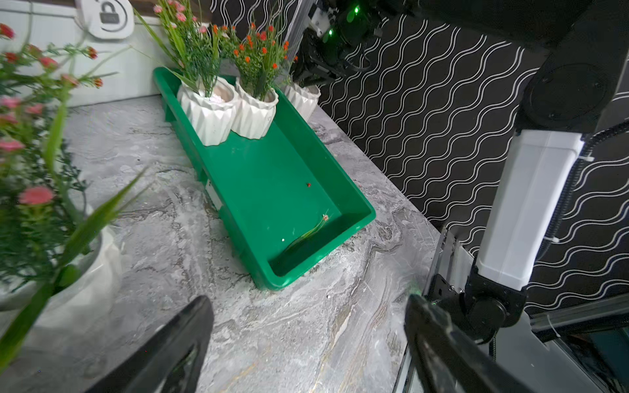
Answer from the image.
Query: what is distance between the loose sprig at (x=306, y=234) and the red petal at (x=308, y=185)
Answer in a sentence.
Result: I get 110 mm.
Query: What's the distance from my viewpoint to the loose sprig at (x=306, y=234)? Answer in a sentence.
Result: The camera is 370 mm from the loose sprig at (x=306, y=234).
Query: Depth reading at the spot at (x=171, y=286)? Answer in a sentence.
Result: It's roughly 242 mm from the lens.
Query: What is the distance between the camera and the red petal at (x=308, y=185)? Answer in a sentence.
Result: I'd say 447 mm.
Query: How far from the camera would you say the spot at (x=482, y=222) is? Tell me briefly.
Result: Roughly 573 mm from the viewpoint.
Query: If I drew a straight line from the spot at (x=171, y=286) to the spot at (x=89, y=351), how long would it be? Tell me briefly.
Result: Close to 71 mm.
